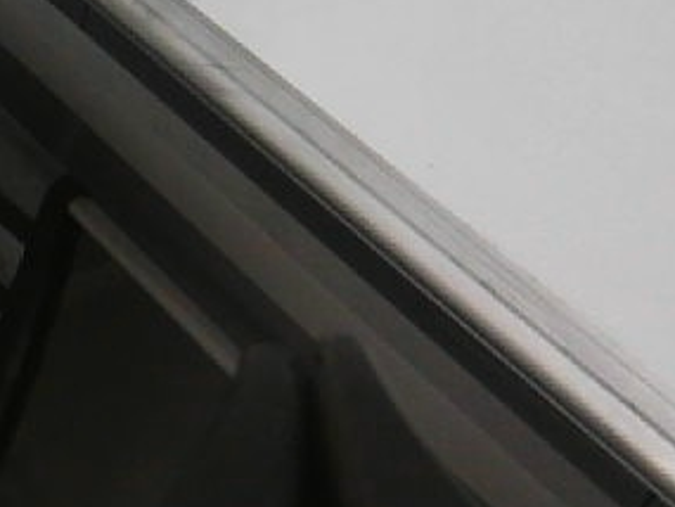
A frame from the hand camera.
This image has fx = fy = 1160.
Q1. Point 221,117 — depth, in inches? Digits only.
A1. 14.3

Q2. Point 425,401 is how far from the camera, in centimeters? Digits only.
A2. 36.0

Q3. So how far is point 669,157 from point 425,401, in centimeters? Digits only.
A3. 10.5

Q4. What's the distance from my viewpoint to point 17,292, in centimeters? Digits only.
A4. 50.6

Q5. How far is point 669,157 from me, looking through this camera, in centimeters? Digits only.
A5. 31.4

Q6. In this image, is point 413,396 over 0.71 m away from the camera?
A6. no

